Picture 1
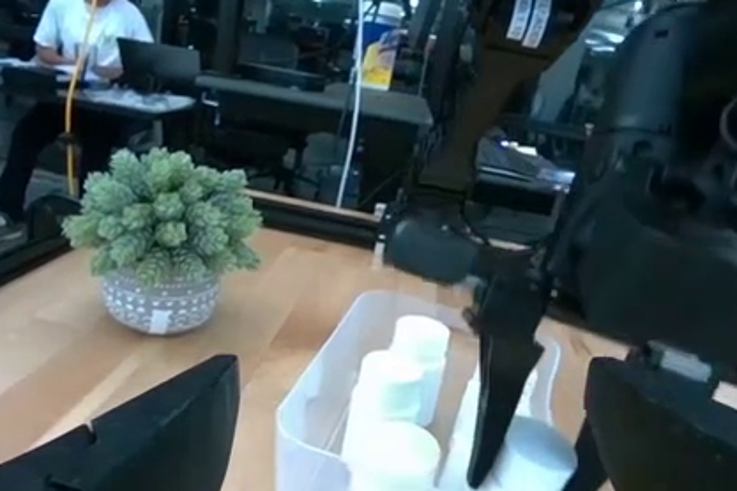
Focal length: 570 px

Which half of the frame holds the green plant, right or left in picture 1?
Left
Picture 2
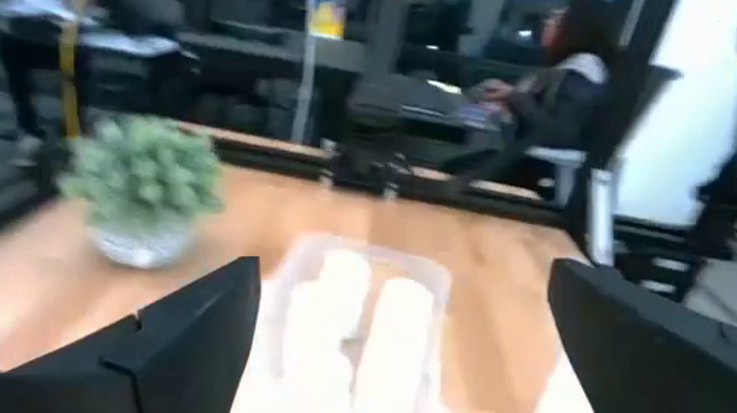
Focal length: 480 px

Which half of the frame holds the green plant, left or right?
Left
